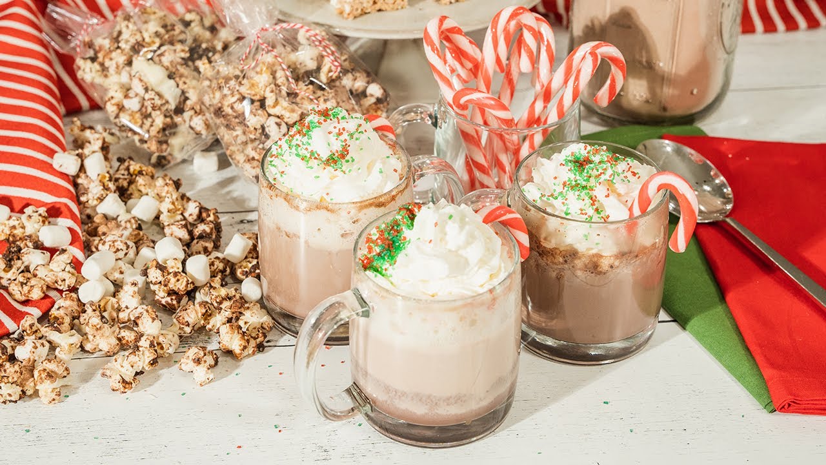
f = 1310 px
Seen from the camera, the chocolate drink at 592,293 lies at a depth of 669 mm.
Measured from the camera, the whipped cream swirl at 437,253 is 608 mm away.
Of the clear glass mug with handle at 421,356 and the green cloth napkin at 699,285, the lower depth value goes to the clear glass mug with handle.
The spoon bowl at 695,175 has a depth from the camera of 813 mm.
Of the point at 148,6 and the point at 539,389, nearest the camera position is the point at 539,389.
